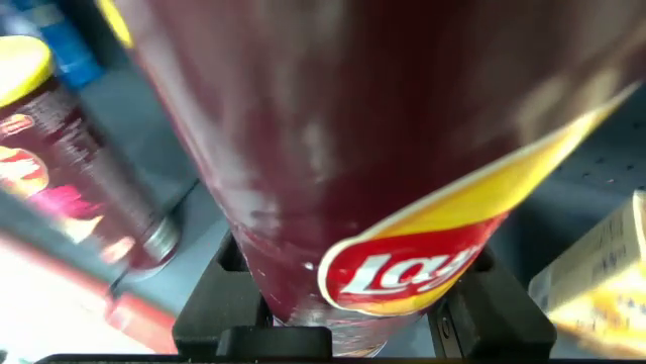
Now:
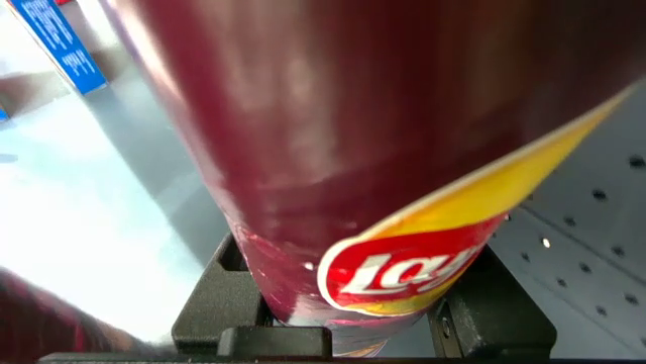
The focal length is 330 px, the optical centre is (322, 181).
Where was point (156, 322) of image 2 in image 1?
hidden
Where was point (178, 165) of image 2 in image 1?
[132, 140]
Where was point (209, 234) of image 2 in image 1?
[170, 165]
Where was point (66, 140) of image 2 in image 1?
hidden
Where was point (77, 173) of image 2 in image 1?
hidden
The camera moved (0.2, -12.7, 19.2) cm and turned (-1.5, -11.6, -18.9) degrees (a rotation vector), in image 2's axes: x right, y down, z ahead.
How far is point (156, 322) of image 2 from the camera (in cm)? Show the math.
Match in image 1: hidden, so can't triangulate
Depth by eye ≈ 23.1 cm
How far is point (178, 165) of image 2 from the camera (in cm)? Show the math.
Match in image 1: (132, 140)
Lens distortion: small
Without the rotation = (132, 140) rotated by (1.5, 11.6, 18.9) degrees = (233, 91)
Disparity in y = 91 - 165 = -74 px
Pixels from centre = 91 - 181 = -90 px
Depth = (focal length * move down - pixels from centre * move ahead) / disparity = (330 * (-12.7) - (-90) * 19.2) / (-74) = (-4191 - (-1728)) / (-74) = -2463 / (-74) = 33.3 cm
